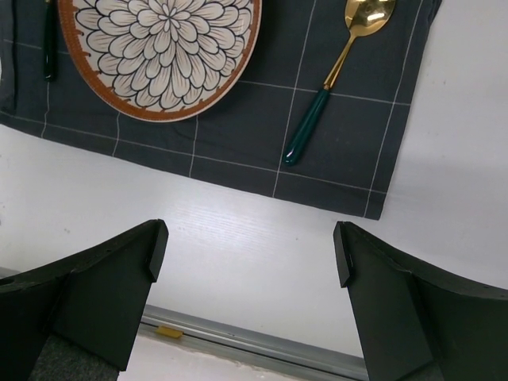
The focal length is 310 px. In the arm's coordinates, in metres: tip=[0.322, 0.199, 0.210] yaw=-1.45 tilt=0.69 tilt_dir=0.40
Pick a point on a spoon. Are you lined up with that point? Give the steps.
Spoon: at (367, 16)
Spot straight below the gripper: (297, 169)
Offset right in the picture ≈ 0.062 m
Offset up in the picture ≈ 0.144 m
Picture right, in the arm's axes = (cos(yaw), sin(yaw)) = (cos(-1.45), sin(-1.45)) = (0.121, -0.993)
Picture up, in the arm's axes = (-sin(yaw), cos(yaw)) = (0.993, 0.121)
Move = offset right × picture right + offset up × picture up = 0.062 × (0.121, -0.993) + 0.144 × (0.993, 0.121) = (0.150, -0.044) m
Goal = tip + move = (0.322, 0.199) + (0.150, -0.044) = (0.472, 0.155) m
Length of the move = √(0.150² + (-0.044)²) = 0.156 m
Lined up (within 0.02 m)? 0.156 ≥ 0.02, so no
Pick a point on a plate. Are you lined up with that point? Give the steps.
Plate: at (161, 59)
Spot straight below the gripper: (297, 169)
Offset right in the picture ≈ -0.144 m
Offset up in the picture ≈ 0.114 m
Picture right, in the arm's axes = (cos(yaw), sin(yaw)) = (cos(-1.45), sin(-1.45)) = (0.121, -0.993)
Picture up, in the arm's axes = (-sin(yaw), cos(yaw)) = (0.993, 0.121)
Move = offset right × picture right + offset up × picture up = -0.144 × (0.121, -0.993) + 0.114 × (0.993, 0.121) = (0.096, 0.157) m
Goal = tip + move = (0.322, 0.199) + (0.096, 0.157) = (0.418, 0.356) m
Length of the move = √(0.096² + 0.157²) = 0.184 m
Lined up (within 0.02 m)? 0.184 ≥ 0.02, so no
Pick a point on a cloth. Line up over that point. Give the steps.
Cloth: at (230, 147)
Spot straight below the gripper: (297, 169)
Offset right in the picture ≈ -0.074 m
Offset up in the picture ≈ 0.022 m
Picture right, in the arm's axes = (cos(yaw), sin(yaw)) = (cos(-1.45), sin(-1.45)) = (0.121, -0.993)
Picture up, in the arm's axes = (-sin(yaw), cos(yaw)) = (0.993, 0.121)
Move = offset right × picture right + offset up × picture up = -0.074 × (0.121, -0.993) + 0.022 × (0.993, 0.121) = (0.013, 0.076) m
Goal = tip + move = (0.322, 0.199) + (0.013, 0.076) = (0.335, 0.275) m
Length of the move = √(0.013² + 0.076²) = 0.077 m
Lined up to begin with (within 0.02 m)? 0.077 ≥ 0.02, so no
